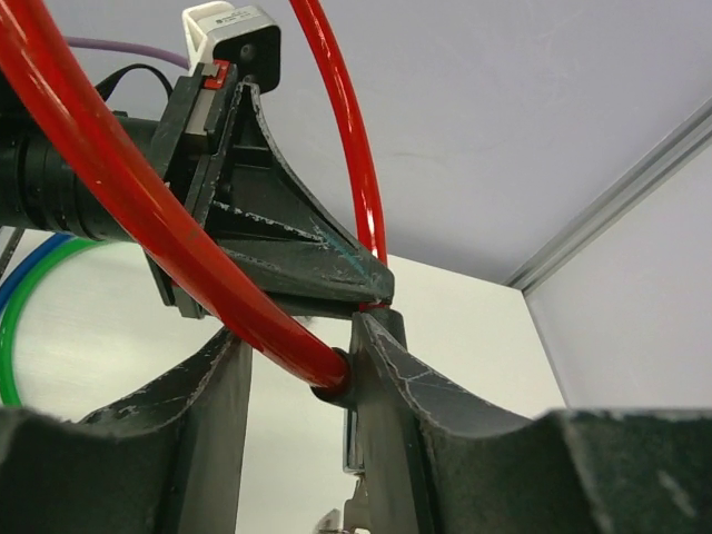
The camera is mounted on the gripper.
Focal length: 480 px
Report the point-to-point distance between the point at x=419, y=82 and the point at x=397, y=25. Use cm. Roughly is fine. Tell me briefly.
Approximately 7 centimeters.
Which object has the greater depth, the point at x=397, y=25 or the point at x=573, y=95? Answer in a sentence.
The point at x=573, y=95, it's more distant.
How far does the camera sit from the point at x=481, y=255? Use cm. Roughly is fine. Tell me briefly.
Roughly 79 centimeters from the viewpoint.
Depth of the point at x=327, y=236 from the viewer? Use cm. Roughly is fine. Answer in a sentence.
It's roughly 20 centimeters from the lens.
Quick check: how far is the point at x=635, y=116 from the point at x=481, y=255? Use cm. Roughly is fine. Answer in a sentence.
I'd say 28 centimeters.
